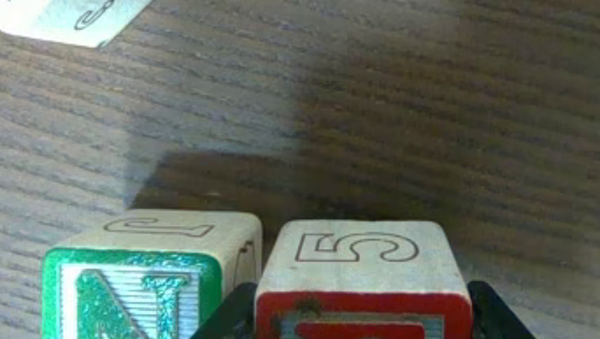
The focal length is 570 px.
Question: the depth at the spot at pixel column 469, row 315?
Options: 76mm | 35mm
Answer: 76mm

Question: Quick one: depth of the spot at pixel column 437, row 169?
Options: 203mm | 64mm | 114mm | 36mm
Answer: 114mm

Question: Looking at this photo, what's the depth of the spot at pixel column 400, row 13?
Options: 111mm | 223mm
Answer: 111mm

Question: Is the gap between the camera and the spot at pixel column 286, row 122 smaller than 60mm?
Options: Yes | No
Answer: No

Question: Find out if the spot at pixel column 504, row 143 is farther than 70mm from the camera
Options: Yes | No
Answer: Yes

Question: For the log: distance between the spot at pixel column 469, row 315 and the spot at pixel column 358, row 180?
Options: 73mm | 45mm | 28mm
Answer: 45mm

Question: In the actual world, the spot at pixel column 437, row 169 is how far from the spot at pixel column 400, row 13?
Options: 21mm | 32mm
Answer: 32mm

